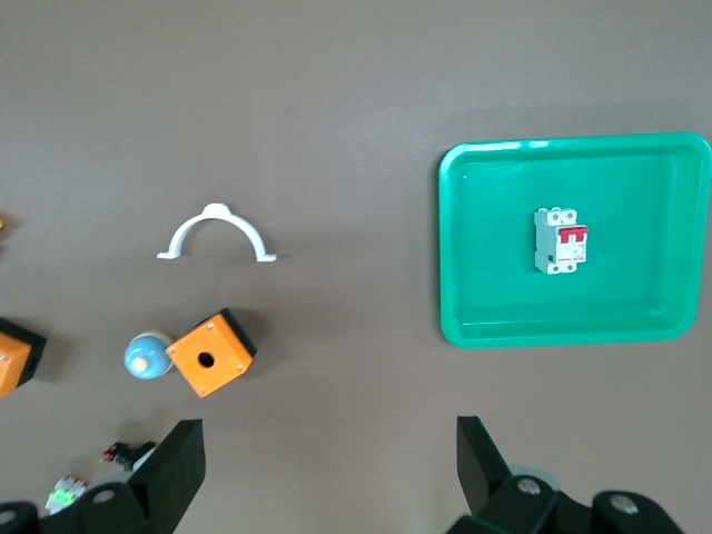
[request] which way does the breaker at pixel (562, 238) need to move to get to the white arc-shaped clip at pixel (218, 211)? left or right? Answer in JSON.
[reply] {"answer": "left"}
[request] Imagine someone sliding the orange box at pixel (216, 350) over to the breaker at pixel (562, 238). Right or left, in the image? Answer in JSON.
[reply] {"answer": "right"}
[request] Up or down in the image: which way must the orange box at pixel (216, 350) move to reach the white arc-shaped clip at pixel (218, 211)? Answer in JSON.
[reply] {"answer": "up"}
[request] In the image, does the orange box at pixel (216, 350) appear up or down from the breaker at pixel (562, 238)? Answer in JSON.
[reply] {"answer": "down"}
